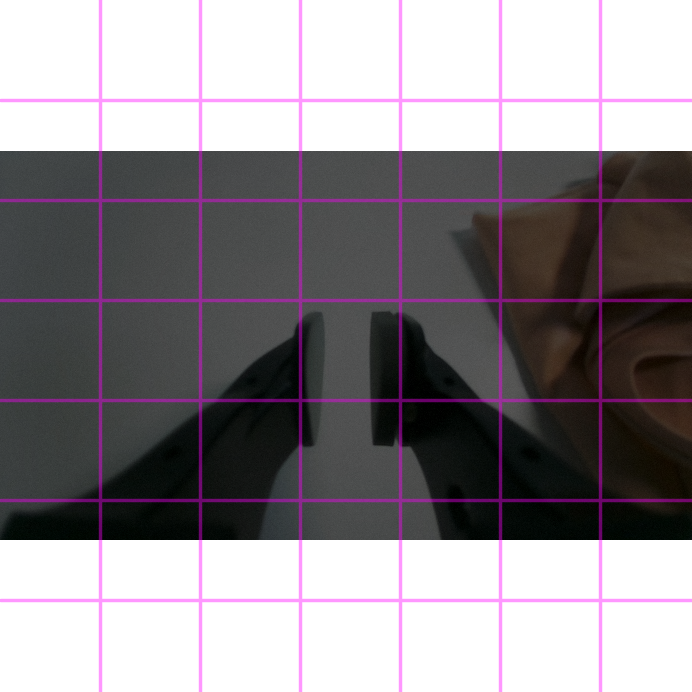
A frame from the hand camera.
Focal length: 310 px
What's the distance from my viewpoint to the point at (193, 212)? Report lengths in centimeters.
around 20.6 cm

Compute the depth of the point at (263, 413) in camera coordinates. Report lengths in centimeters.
around 7.7 cm

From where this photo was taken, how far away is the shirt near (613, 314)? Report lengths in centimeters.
around 16.0 cm

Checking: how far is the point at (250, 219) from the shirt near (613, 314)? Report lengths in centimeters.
around 21.6 cm

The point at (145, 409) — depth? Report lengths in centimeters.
around 16.2 cm

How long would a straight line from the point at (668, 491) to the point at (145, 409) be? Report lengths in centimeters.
around 26.5 cm

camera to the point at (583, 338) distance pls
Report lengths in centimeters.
around 16.8 cm

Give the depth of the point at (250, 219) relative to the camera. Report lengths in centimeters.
around 20.2 cm

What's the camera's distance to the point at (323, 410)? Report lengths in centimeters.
around 16.0 cm

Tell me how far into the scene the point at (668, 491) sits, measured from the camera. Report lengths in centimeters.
around 14.3 cm

